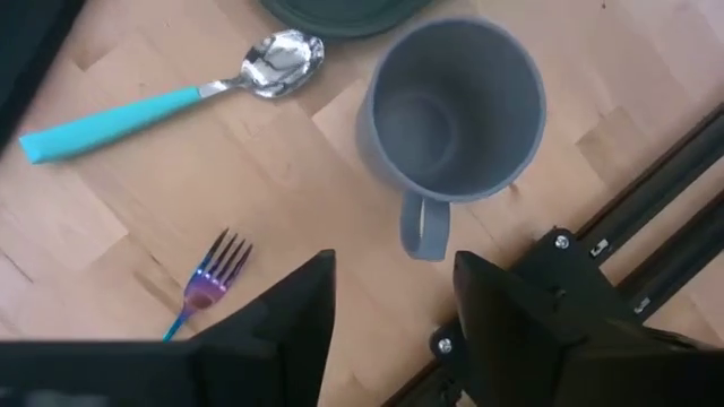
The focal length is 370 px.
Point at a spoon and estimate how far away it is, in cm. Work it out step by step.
Position in the image: (283, 60)
Edges: (37, 163), (323, 46)
Size in pixels = sqrt((323 - 37)**2 + (163 - 46)**2) = 309 px
Physical size ~ 18.5 cm
Distance from the camera = focal length * physical size / size in pixels = 370 * 18.5 / 309 = 22.2 cm
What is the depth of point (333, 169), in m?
0.241
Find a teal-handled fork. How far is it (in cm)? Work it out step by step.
Position in the image: (217, 270)
Edges: (189, 280), (219, 300)
Size in pixels = sqrt((219 - 189)**2 + (300 - 280)**2) = 36 px
Physical size ~ 2.3 cm
Distance from the camera = focal length * physical size / size in pixels = 370 * 2.3 / 36 = 23.6 cm
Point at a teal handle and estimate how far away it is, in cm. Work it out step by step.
Position in the image: (51, 145)
Edges: (25, 152), (200, 99)
Size in pixels = sqrt((200 - 25)**2 + (152 - 99)**2) = 183 px
Physical size ~ 10.4 cm
Distance from the camera = focal length * physical size / size in pixels = 370 * 10.4 / 183 = 21.0 cm
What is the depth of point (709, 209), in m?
0.256
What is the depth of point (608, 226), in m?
0.252
